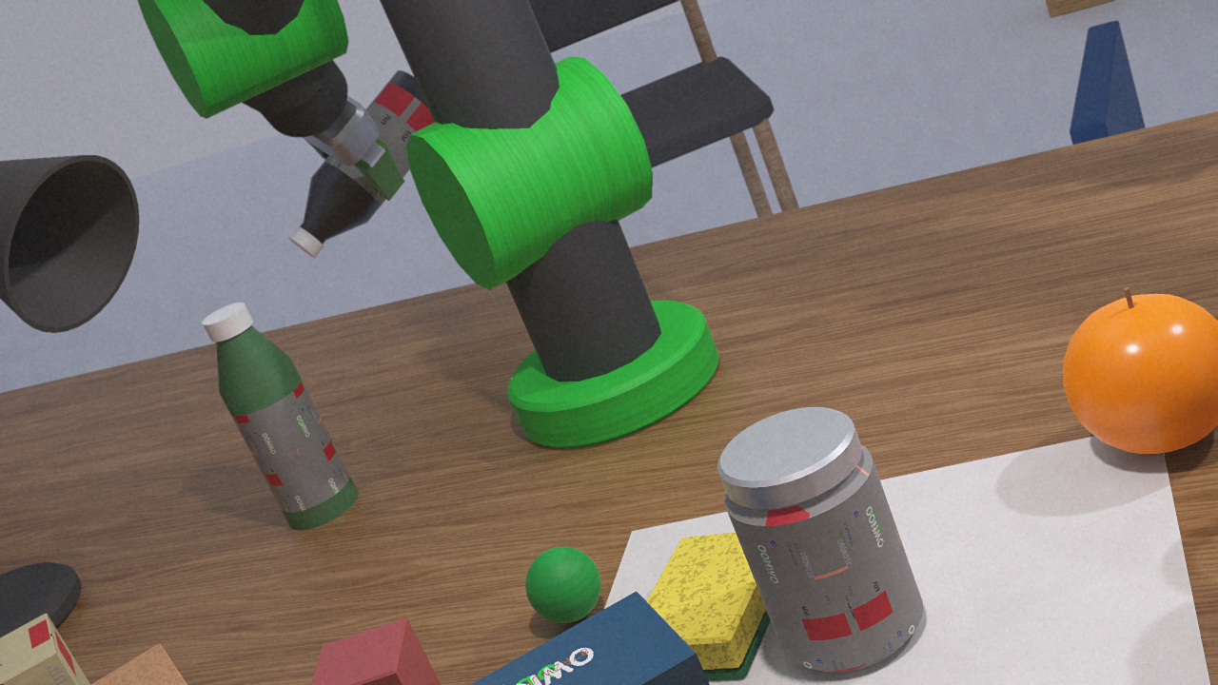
Relative to the camera, the spot at pixel (751, 644) sits at a depth of 28 inches.
The distance from the camera to the bottle near (348, 186) is 53 inches.
The z-distance from the camera to the jar near (820, 539) is 25 inches.
The actual distance between the jar near (820, 539) and the ball near (562, 584) is close to 7 inches.
